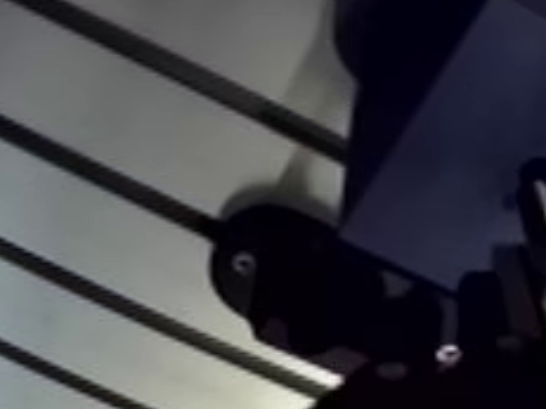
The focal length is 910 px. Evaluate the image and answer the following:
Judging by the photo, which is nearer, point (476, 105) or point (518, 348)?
point (518, 348)

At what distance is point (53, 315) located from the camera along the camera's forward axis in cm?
35.0

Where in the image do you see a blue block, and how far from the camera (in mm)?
[521, 126], 207 mm

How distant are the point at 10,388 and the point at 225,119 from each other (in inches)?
6.53

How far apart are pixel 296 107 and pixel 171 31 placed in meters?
0.047

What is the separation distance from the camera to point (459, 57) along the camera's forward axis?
0.201 metres

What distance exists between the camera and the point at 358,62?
26.2cm

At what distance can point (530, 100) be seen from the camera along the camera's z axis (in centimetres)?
20.4

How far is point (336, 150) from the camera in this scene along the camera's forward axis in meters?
0.302

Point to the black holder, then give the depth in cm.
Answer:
(270, 268), 30.5 cm

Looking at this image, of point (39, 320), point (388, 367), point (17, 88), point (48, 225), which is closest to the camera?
point (388, 367)

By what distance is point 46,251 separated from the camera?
334mm

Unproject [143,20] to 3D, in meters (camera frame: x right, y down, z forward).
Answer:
(-0.042, -0.058, 0.281)

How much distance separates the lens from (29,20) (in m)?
0.286

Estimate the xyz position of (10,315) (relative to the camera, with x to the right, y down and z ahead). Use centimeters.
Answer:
(-10.6, 4.4, 35.3)

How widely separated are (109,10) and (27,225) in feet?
0.304

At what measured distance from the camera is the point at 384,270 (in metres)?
0.307

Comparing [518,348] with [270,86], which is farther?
[270,86]

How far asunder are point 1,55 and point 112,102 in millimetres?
42
